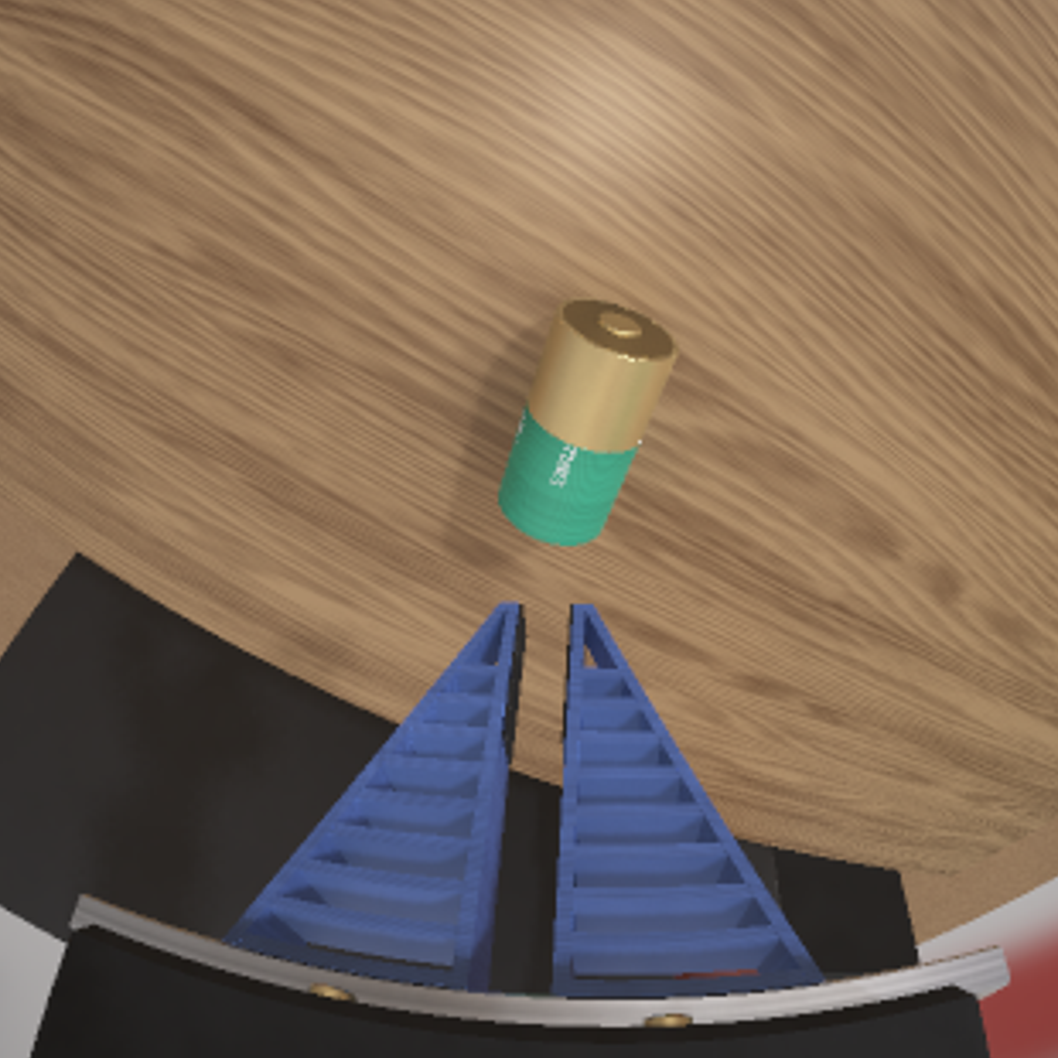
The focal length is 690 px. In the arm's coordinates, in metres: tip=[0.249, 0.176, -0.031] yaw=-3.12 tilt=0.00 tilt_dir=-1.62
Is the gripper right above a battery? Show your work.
Battery: at (585, 418)
Spot straight below the gripper: (565, 442)
Gap right in the picture ≈ 0.005 m
Gap up in the picture ≈ 0.007 m
Picture right, in the arm's axes = (cos(yaw), sin(yaw)) = (cos(-3.12), sin(-3.12)) = (-1.000, -0.022)
Picture up, in the arm's axes = (-sin(yaw), cos(yaw)) = (0.022, -1.000)
Move = gap right * picture right + gap up * picture up = 0.005 * (-1.000, -0.022) + 0.007 * (0.022, -1.000) = (-0.005, -0.007) m
Target = tip + move = (0.249, 0.176) + (-0.005, -0.007) = (0.244, 0.169) m
Distance to move = sqrt((-0.005)^2 + (-0.007)^2) = 0.009 m
Lined up (within 0.02 m)? 0.009 < 0.02, so yes
